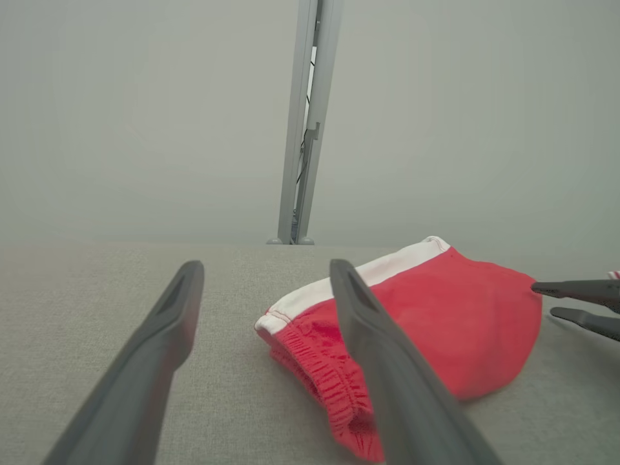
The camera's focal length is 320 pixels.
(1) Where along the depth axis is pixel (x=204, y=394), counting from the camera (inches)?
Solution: Approximately 8in.
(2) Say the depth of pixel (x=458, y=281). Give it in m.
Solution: The camera is 0.34m from pixel (x=458, y=281).
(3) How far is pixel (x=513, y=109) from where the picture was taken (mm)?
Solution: I'd estimate 712mm.
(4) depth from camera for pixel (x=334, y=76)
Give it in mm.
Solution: Roughly 631mm.
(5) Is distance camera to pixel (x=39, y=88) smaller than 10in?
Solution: No.
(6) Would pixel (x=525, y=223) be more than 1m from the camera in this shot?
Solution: No.
